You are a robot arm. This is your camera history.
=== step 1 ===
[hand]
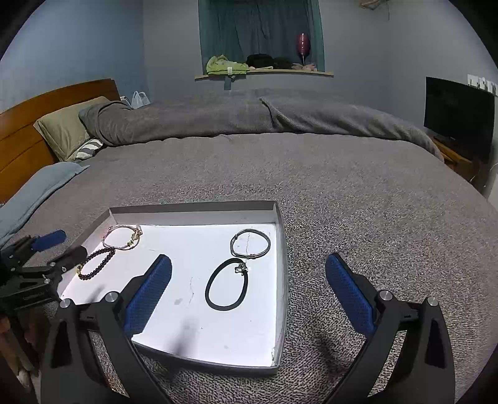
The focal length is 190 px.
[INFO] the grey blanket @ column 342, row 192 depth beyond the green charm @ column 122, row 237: 4.4 centimetres
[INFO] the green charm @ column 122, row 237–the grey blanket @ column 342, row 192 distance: 37.7 centimetres
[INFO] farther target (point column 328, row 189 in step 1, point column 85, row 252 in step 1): point column 328, row 189 in step 1
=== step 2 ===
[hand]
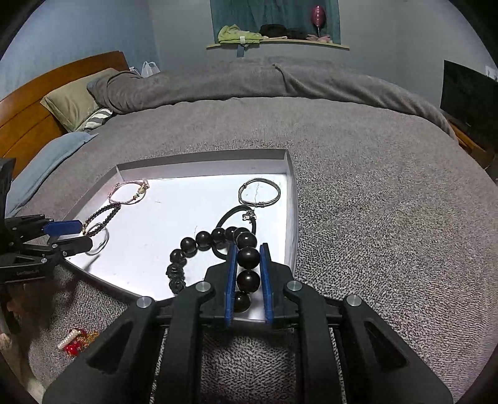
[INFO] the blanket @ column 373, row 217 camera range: 16.7 centimetres
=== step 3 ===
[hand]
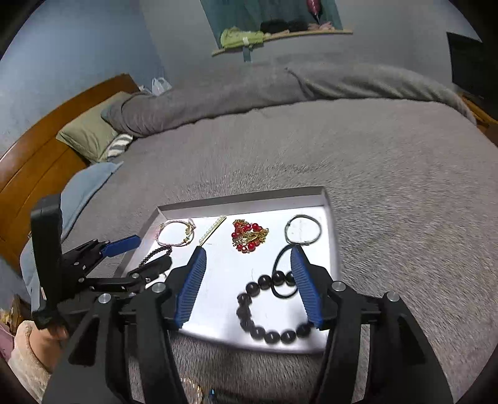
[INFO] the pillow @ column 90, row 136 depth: 81.7 centimetres
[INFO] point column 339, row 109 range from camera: 46.8 centimetres
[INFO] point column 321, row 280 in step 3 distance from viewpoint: 8.3 centimetres
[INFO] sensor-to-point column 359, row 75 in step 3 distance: 47.6 centimetres
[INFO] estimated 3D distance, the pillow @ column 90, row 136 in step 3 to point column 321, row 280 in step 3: 129.9 centimetres
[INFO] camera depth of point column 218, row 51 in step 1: 190.6 centimetres
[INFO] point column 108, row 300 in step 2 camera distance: 12.5 centimetres
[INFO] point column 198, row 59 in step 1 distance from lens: 172.1 centimetres
